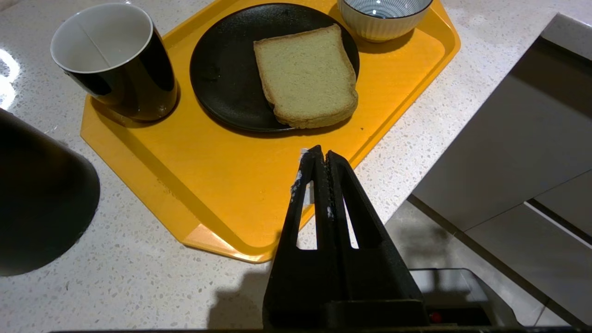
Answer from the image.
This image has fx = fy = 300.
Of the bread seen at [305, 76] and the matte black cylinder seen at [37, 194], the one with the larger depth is the bread.
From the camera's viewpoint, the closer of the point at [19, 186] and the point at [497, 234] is the point at [19, 186].
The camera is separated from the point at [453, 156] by 82.0 cm.
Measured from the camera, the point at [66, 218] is 28.1 cm away.
